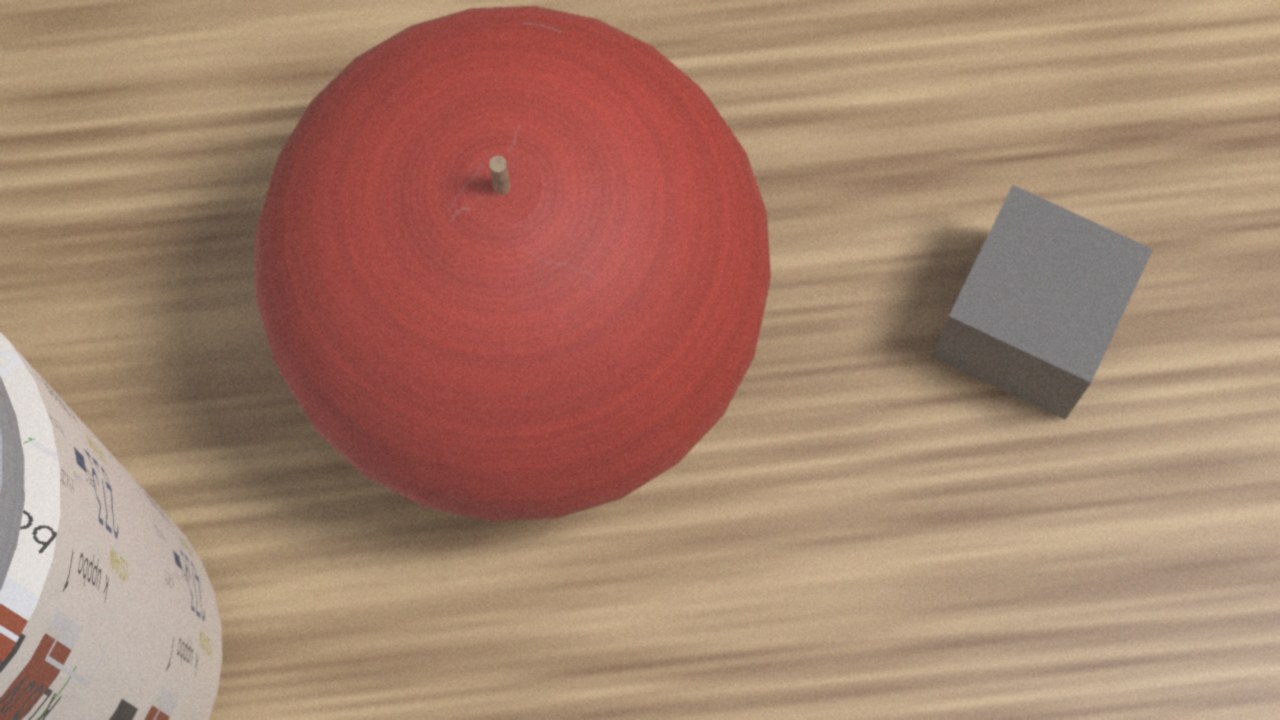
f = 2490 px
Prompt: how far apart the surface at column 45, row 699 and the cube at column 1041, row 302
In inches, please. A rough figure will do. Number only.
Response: 7

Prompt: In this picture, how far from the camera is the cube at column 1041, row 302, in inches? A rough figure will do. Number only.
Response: 16

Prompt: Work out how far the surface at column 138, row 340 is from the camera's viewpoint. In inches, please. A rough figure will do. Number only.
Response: 17

